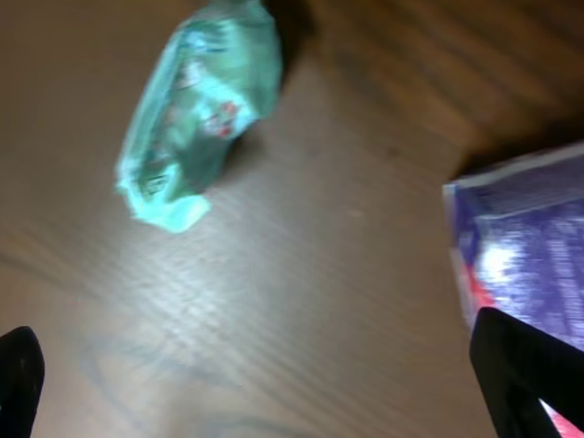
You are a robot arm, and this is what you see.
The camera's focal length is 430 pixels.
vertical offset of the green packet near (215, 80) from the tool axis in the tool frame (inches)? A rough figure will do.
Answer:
up by 2
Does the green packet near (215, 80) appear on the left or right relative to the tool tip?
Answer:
left
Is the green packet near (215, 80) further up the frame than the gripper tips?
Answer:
yes
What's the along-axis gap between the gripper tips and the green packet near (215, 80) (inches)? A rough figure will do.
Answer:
4
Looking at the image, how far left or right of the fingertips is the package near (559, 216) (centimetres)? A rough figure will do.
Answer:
right by 11
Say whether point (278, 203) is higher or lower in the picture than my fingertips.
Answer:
higher
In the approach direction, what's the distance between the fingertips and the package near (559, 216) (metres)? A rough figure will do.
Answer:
0.06
